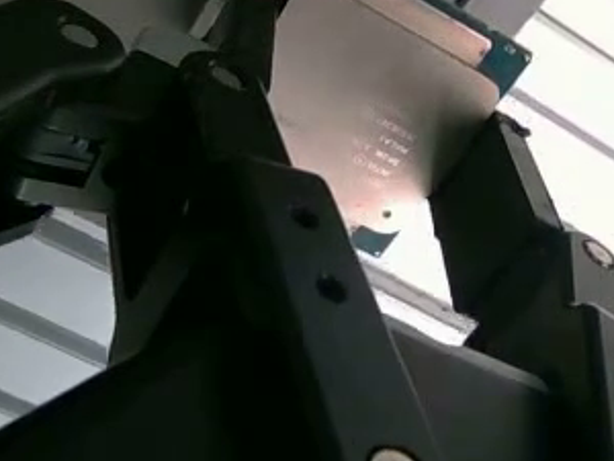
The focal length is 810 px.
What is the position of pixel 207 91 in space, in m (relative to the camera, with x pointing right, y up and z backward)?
(-0.013, 0.018, -0.104)

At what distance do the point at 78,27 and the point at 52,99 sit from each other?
0.039 ft

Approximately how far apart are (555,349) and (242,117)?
0.05 m

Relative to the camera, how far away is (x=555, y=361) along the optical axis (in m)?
0.10

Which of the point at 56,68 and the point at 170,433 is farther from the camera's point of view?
the point at 56,68

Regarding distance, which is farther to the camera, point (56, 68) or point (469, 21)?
point (469, 21)

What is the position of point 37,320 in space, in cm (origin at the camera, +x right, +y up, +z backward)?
(-9.1, -3.0, -28.1)

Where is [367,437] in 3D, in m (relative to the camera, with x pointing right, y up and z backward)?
(0.005, -0.016, -0.066)

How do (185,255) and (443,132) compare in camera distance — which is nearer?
(185,255)

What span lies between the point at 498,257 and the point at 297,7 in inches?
2.06

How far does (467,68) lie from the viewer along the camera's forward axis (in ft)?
0.46

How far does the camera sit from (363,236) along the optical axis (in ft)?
0.52

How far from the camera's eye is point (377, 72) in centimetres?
13.9

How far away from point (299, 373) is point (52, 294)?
0.725 ft

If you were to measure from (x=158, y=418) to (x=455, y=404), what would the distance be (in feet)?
0.10

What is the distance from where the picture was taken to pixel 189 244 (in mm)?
93

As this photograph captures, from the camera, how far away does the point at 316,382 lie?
0.07 metres

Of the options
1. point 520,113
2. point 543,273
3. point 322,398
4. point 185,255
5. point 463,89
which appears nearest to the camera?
point 322,398

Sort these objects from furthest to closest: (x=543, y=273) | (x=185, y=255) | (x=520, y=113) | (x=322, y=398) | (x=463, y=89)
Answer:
(x=520, y=113)
(x=463, y=89)
(x=543, y=273)
(x=185, y=255)
(x=322, y=398)

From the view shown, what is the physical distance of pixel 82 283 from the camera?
27.1cm

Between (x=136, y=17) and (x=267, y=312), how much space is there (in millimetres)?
155

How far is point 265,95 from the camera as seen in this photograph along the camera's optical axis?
11.1 centimetres

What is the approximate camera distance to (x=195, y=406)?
2.86 inches
